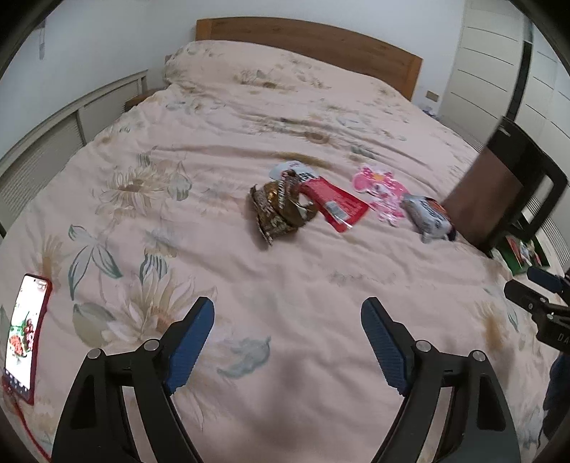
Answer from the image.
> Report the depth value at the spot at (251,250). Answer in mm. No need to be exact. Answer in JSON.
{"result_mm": 214}
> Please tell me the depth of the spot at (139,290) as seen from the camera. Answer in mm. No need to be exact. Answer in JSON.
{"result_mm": 163}
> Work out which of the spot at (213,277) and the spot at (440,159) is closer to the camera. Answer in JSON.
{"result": "spot at (213,277)"}
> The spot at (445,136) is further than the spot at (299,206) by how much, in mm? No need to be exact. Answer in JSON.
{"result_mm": 610}
